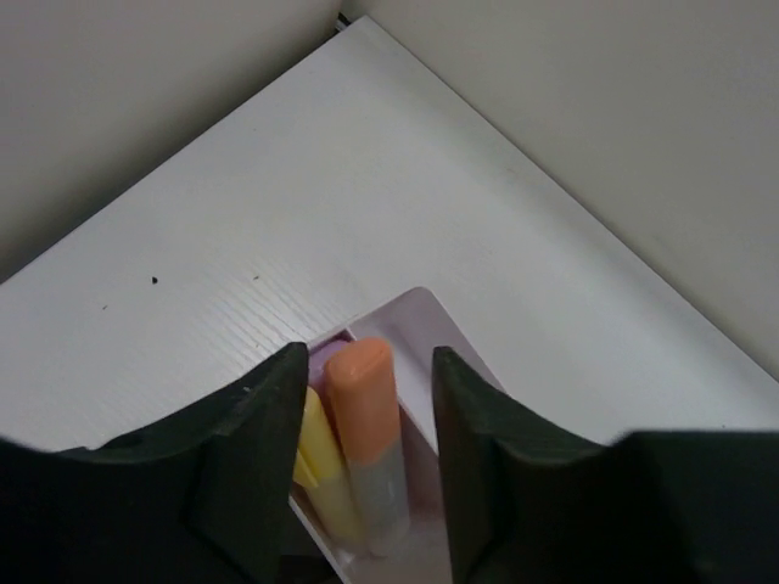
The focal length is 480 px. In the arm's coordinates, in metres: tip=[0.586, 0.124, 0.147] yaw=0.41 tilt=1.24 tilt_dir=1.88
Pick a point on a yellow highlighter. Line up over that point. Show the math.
Yellow highlighter: pixel (320, 471)
Going straight down, the gripper lands at: (361, 359)
Offset right in the picture ~ -0.008 m
Offset up in the picture ~ -0.035 m
Picture right, in the arm's axes = (cos(yaw), sin(yaw)) = (cos(0.41), sin(0.41)) = (0.917, 0.399)
Picture up, in the arm's axes = (-sin(yaw), cos(yaw)) = (-0.399, 0.917)
Move = offset right * picture right + offset up * picture up = -0.008 * (0.917, 0.399) + (-0.035) * (-0.399, 0.917) = (0.007, -0.035) m
New position = tip + move = (0.586, 0.124) + (0.007, -0.035) = (0.593, 0.089) m
Length of the move = sqrt(0.007**2 + (-0.035)**2) = 0.036 m
Lined up already (within 0.02 m)? 0.036 >= 0.02, so no
